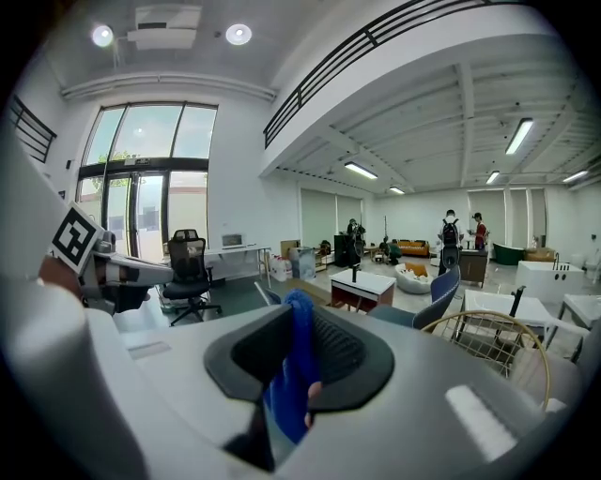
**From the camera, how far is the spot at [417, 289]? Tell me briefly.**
About 2.15 meters.

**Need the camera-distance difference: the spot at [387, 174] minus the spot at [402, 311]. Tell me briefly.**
By about 2.84 meters.

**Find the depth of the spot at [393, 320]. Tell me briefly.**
About 0.75 meters.

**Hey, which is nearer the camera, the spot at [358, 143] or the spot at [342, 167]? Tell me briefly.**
The spot at [358, 143], I think.

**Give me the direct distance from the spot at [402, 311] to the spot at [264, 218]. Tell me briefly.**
About 3.18 meters, straight-line.

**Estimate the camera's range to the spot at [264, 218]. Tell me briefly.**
Its depth is about 3.36 meters.

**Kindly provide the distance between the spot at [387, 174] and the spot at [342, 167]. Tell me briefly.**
Around 1.50 meters, point to point.

